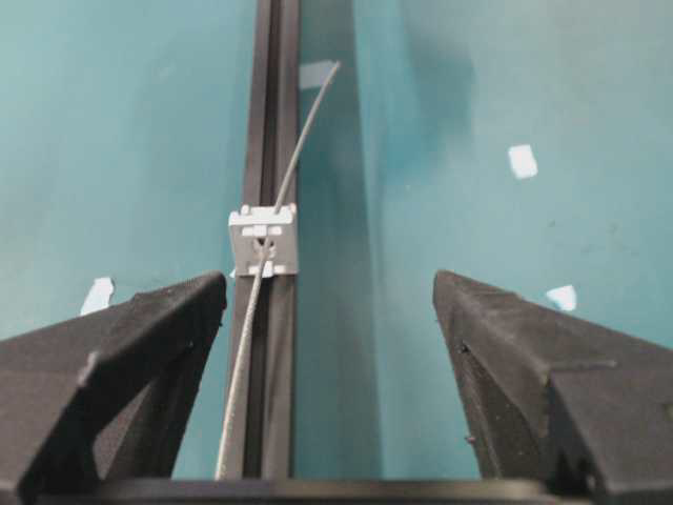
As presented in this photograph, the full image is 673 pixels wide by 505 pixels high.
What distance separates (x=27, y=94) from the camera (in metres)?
0.332

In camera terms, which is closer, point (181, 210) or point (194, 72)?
point (181, 210)

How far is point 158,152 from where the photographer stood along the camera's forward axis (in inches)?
12.09

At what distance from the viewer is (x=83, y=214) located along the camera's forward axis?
287mm

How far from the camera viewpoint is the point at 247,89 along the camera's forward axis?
331 mm

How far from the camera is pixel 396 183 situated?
29.4 cm

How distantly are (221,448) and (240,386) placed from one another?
0.77 inches

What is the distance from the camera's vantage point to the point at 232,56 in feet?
1.138

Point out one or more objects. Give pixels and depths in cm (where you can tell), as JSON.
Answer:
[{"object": "wire", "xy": [245, 359]}, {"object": "fitting", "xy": [259, 240], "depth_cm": 20.8}]

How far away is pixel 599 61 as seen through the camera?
341 mm

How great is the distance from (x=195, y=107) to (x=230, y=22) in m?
0.068

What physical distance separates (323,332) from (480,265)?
0.068m

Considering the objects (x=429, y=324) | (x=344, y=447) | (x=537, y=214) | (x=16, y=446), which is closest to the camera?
(x=16, y=446)

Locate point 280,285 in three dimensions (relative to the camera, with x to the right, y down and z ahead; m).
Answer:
(-0.017, 0.008, 0.220)

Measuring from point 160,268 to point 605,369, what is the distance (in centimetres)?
21.2

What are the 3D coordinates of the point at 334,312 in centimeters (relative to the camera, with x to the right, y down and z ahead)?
(0.1, 1.9, 25.7)

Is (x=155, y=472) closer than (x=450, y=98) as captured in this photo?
Yes

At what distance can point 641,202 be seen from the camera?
286 millimetres
